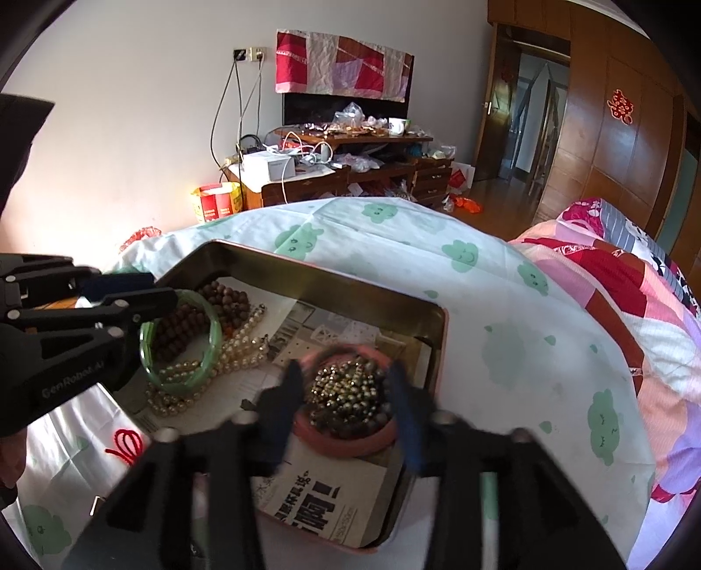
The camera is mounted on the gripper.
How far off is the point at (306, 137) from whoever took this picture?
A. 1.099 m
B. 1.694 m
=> A
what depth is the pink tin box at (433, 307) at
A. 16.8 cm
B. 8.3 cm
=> A
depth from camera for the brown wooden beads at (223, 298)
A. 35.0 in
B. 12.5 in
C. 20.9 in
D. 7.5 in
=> D
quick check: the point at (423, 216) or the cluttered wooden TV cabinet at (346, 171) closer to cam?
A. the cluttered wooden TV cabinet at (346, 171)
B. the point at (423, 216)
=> B
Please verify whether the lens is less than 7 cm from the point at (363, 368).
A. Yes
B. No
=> B
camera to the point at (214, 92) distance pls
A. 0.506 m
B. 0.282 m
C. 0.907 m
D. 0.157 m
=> C
